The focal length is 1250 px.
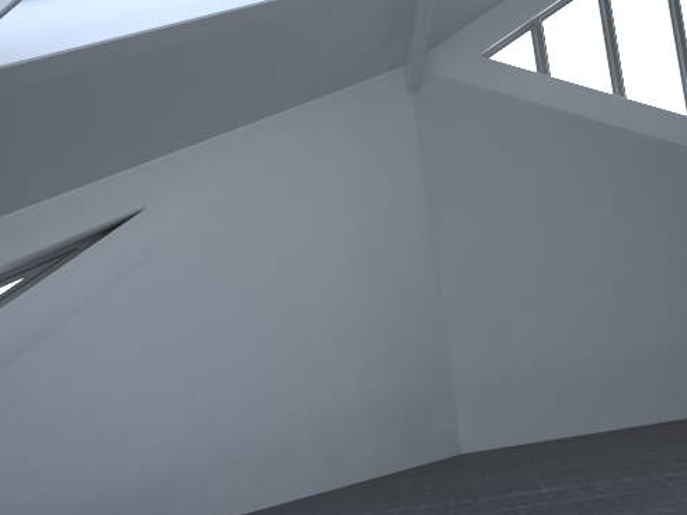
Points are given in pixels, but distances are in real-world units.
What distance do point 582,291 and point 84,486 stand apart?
9.29m

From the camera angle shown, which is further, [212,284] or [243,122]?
[243,122]

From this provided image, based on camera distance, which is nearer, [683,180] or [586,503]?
[586,503]

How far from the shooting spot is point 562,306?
1939cm

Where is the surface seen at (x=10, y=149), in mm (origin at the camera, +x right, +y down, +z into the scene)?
(-3296, -1077, 12431)

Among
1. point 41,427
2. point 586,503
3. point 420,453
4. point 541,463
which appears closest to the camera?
point 586,503

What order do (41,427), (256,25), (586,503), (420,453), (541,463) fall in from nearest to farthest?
(586,503), (41,427), (256,25), (541,463), (420,453)

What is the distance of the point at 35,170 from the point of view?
13.0 meters

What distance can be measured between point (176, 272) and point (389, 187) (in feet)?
15.9

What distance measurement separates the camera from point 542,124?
1965 centimetres

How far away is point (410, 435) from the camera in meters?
17.8

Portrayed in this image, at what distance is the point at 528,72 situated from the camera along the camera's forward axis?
19700 millimetres

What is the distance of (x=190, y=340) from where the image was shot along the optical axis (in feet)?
47.6

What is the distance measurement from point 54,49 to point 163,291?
3.31m

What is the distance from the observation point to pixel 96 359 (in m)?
13.3

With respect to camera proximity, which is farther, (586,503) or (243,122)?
(243,122)

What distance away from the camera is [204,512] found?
46.9ft

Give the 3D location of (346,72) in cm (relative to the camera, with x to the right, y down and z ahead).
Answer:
(4, -265, 1766)

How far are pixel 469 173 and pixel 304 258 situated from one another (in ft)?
13.2

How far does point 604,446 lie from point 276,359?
4.70m

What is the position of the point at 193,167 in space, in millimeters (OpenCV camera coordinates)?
(-1826, -1098, 15195)

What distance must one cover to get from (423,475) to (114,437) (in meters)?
4.75

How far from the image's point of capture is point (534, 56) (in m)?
20.4
